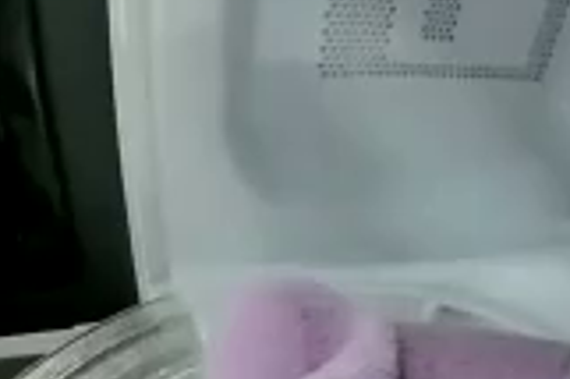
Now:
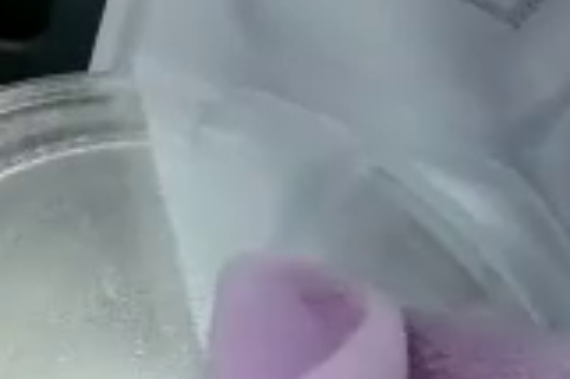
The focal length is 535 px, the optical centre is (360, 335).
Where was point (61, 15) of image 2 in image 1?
[94, 251]
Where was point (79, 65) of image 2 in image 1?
[131, 297]
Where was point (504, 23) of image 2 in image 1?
[524, 82]
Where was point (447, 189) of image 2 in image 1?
[527, 273]
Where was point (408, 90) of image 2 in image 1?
[454, 186]
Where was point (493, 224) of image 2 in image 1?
out of view
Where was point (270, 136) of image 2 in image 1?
hidden
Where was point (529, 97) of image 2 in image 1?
out of view
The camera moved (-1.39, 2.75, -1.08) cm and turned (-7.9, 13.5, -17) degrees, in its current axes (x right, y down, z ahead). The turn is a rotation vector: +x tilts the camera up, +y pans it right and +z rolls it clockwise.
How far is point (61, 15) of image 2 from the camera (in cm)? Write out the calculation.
Same point in image 1: (94, 251)
Lens distortion: too large to triangulate
Depth by eye ≈ 16.9 cm
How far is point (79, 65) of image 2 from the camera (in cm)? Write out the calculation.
Same point in image 1: (131, 297)
Lens distortion: too large to triangulate
Depth by eye ≈ 18.9 cm
